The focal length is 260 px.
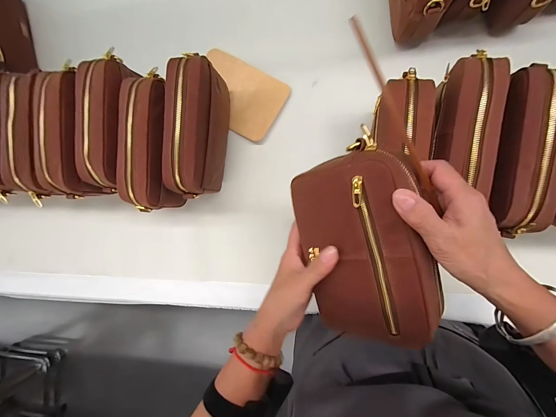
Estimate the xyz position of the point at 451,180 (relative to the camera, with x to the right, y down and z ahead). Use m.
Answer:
(0.150, -0.024, 0.229)

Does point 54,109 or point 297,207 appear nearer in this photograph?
point 297,207

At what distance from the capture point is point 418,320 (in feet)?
0.777

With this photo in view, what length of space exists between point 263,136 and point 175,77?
16.2cm

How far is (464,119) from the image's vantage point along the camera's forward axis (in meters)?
0.301

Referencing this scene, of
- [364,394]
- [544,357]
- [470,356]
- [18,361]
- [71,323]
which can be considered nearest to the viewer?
[364,394]

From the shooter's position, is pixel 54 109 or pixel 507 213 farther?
pixel 54 109

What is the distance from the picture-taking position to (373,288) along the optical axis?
0.254 metres

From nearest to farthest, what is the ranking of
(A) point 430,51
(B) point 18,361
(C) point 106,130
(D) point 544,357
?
(D) point 544,357 → (C) point 106,130 → (A) point 430,51 → (B) point 18,361

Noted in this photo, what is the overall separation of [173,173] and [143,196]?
0.057 meters

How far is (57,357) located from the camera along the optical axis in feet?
4.127

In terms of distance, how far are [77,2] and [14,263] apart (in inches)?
23.66

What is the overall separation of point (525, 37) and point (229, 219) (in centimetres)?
55.0

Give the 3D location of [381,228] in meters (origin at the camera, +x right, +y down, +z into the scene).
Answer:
(0.094, 0.019, 0.239)

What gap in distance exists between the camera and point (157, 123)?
373 millimetres

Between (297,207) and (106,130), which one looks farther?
(106,130)

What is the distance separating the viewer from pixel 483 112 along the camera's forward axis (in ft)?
0.966

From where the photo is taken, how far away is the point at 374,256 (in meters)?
0.249

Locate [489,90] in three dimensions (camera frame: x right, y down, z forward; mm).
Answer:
(235, -132, 294)

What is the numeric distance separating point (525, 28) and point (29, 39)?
919 millimetres

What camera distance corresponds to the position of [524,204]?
0.979 ft

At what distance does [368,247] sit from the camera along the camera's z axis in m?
0.250

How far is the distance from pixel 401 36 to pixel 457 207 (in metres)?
0.344
